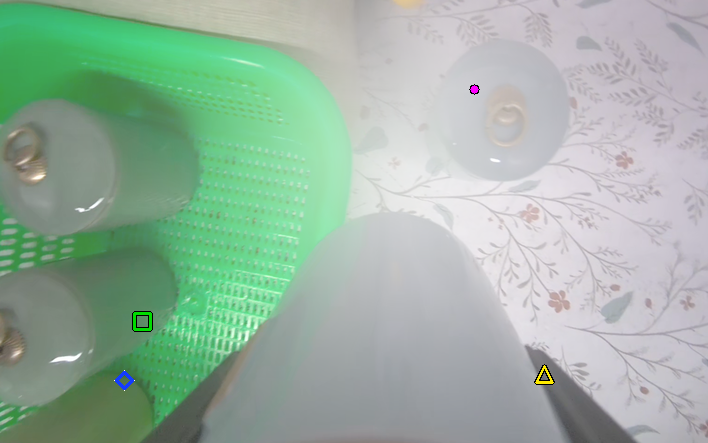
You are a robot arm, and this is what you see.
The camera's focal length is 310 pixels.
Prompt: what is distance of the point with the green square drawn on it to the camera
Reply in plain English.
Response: From where the picture was taken, the point with the green square drawn on it is about 26.8cm away.

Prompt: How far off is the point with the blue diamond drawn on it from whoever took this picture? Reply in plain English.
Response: From where the picture was taken, the point with the blue diamond drawn on it is about 31.5cm away.

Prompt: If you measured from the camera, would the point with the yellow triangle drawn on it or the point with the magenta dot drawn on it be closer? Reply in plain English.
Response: Weighing the point with the yellow triangle drawn on it against the point with the magenta dot drawn on it for camera distance, the nearer is the point with the yellow triangle drawn on it.

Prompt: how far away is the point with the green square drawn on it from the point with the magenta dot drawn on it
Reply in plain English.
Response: The straight-line distance between the point with the magenta dot drawn on it and the point with the green square drawn on it is 29.1cm.

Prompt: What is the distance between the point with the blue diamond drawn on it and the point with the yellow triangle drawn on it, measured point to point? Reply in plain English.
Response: Measured in 3D, the distance from the point with the blue diamond drawn on it to the point with the yellow triangle drawn on it is 35.8cm.

